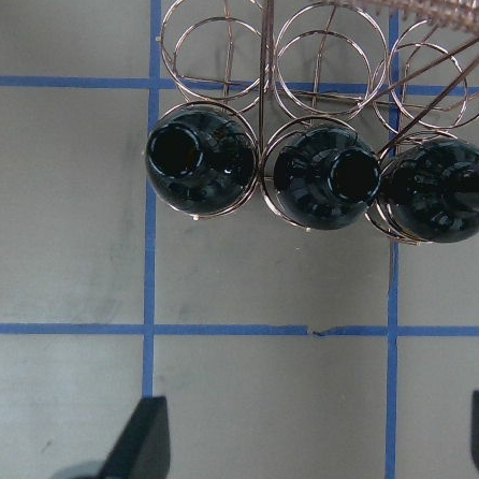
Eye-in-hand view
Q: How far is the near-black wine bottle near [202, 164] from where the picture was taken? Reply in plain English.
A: Somewhere near 232 mm.
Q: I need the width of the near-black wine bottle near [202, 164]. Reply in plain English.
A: That'd be about 70 mm.
